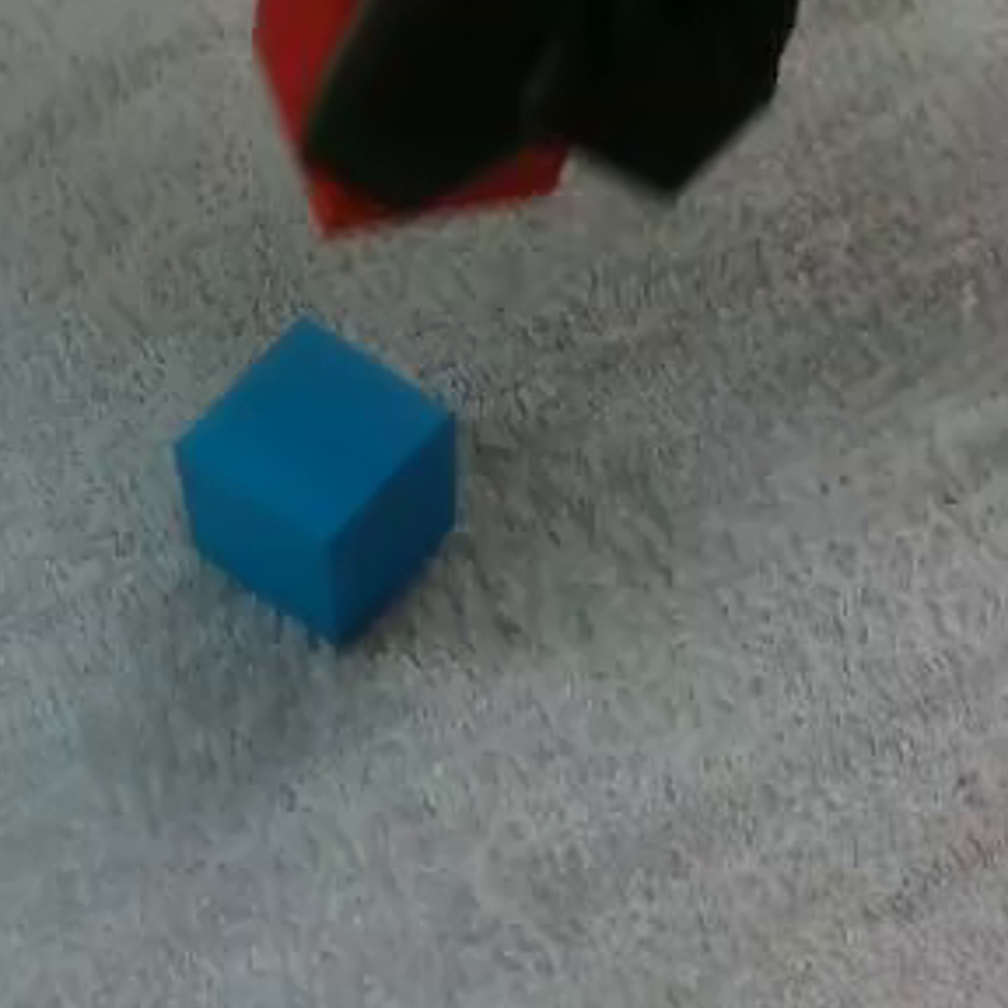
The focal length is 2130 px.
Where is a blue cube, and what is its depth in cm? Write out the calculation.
Pixel: (320, 470)
Edge pixels: (221, 400), (424, 562)
Size in pixels = sqrt((424 - 221)^2 + (562 - 400)^2) = 260 px
Actual size ≈ 4.7 cm
Distance from the camera = focal length * actual size / size in pixels = 2130 * 4.7 / 260 = 38.5 cm
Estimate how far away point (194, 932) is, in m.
0.369
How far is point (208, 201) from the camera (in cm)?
44.1
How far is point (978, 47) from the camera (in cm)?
43.8
